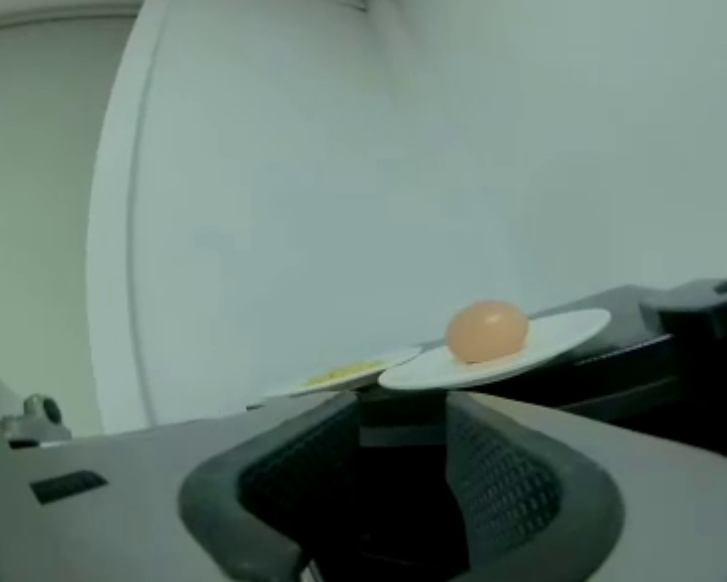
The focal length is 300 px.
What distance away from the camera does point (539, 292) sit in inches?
31.14

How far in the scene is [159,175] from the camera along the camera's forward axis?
2.213 feet

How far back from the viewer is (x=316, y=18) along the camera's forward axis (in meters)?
1.010

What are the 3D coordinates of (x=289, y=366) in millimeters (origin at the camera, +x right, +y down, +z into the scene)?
(-175, 177, 707)

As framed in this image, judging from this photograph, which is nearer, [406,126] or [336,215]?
[336,215]

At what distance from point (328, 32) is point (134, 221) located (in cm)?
107.7

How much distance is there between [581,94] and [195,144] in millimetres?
1045

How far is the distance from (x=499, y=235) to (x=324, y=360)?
2.066 feet

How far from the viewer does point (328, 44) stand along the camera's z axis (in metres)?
0.995

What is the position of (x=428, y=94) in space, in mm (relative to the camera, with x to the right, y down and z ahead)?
(228, -739, 963)

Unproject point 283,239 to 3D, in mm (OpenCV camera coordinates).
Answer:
(-210, -130, 769)

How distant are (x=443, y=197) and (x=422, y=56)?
0.594 meters

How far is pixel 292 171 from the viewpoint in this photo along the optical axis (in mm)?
818

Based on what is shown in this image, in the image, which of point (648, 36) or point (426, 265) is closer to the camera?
point (648, 36)

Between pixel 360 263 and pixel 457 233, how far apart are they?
38.5 centimetres

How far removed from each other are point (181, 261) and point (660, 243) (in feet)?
3.679

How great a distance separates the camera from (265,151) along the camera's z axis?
0.799 m

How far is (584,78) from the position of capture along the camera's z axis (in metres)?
0.520

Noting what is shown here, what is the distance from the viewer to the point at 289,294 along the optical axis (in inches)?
29.36

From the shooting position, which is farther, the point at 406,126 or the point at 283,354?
the point at 406,126

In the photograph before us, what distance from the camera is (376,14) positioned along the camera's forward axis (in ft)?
3.614
